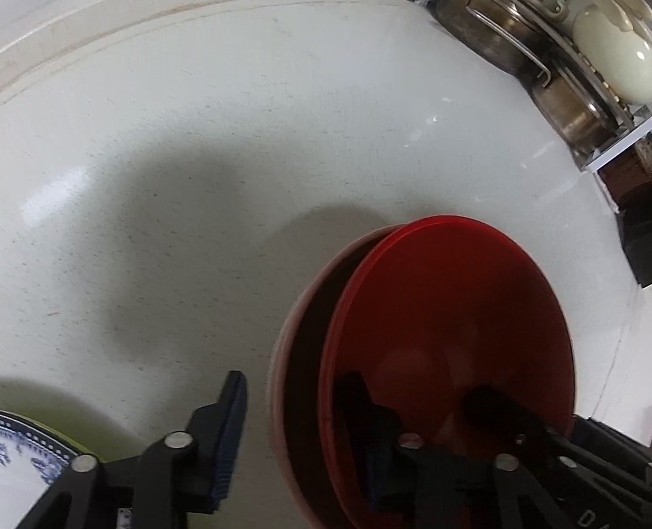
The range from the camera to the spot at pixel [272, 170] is 18.7 centimetres.
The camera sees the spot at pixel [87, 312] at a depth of 12.8 centimetres.
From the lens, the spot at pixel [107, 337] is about 12.8 centimetres away.
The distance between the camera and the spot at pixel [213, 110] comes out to 19.3 centimetres.
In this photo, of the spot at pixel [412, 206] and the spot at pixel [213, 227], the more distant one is the spot at pixel [412, 206].
